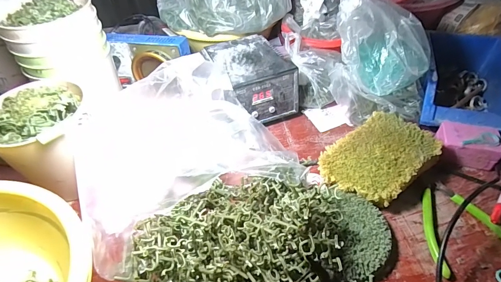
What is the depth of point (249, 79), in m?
0.45
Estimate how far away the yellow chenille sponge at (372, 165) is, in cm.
38.8
